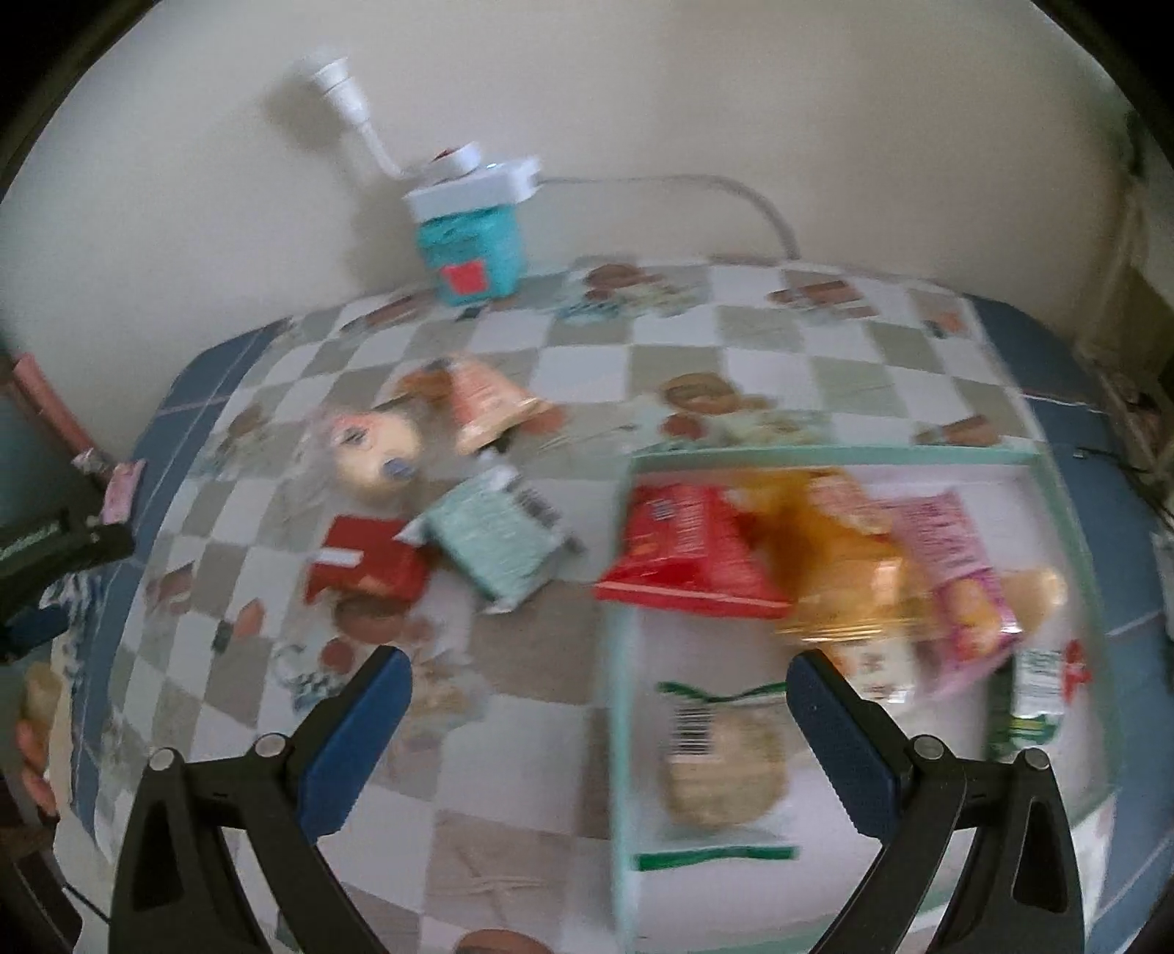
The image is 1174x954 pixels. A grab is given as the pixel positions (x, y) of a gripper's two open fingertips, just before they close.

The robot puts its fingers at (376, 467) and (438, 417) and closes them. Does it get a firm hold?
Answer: No

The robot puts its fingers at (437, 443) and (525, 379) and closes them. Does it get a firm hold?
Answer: Yes

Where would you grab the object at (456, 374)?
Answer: [[436, 434], [514, 374]]

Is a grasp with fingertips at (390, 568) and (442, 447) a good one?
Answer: No

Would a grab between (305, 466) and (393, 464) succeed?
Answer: No

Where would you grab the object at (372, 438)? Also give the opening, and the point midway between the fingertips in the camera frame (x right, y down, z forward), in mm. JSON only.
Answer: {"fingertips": [[321, 504], [412, 416]], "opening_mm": 84, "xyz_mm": [-146, -37, 261]}

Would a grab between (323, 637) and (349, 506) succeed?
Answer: No

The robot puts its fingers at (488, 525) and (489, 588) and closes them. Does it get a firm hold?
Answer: No

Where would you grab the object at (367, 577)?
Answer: [[394, 645], [426, 500]]

